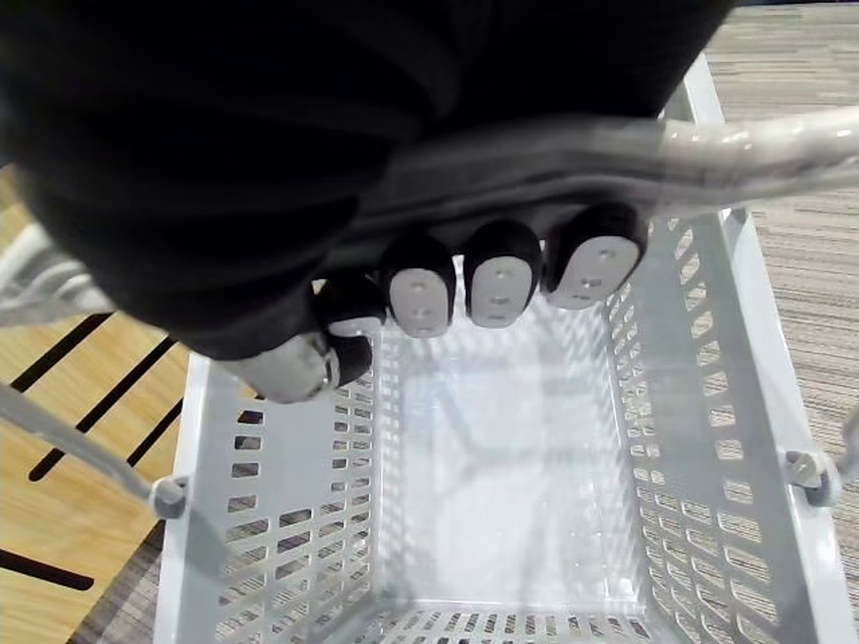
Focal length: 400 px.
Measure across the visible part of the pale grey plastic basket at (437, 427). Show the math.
Real span ≈ 24.0 cm
Edge pixels: (181, 427), (805, 427)
Span in the image = 805 - 181 = 624 px
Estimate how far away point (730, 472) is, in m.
0.16
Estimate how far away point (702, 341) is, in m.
0.17
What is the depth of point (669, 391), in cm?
22.4
